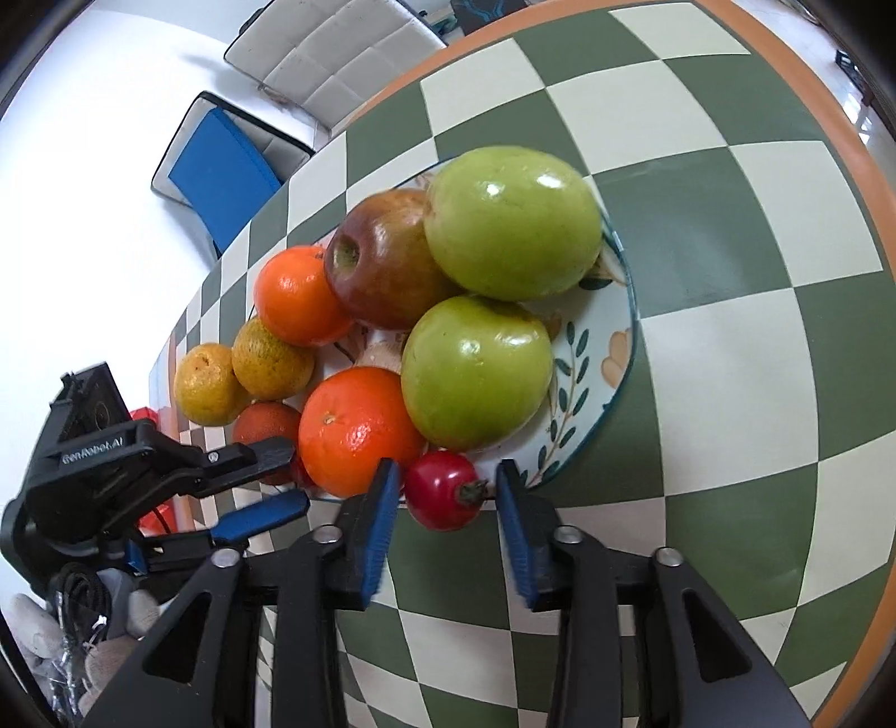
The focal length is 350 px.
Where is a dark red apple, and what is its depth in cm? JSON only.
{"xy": [387, 258], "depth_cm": 11.9}
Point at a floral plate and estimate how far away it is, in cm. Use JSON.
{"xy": [594, 387], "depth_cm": 11.6}
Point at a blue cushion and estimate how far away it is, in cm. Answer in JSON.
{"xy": [224, 168], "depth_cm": 63.7}
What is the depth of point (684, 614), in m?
0.047
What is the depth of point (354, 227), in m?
0.123
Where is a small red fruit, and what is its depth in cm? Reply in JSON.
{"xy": [443, 490], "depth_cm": 11.8}
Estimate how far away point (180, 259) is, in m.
0.792
